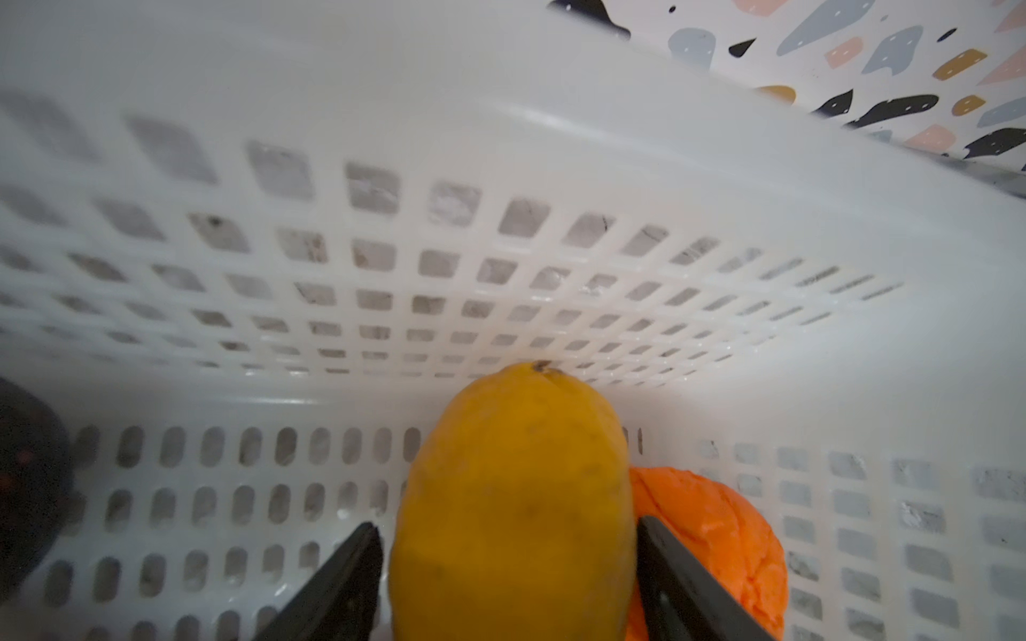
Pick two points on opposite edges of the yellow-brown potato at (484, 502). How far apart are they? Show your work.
True size: about 5.1 cm
Edges: (401, 502), (632, 502)
Size in pixels = 632 - 401 = 231 px
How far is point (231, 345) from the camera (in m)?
0.08
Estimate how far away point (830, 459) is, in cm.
10.8
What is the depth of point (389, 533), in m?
0.12
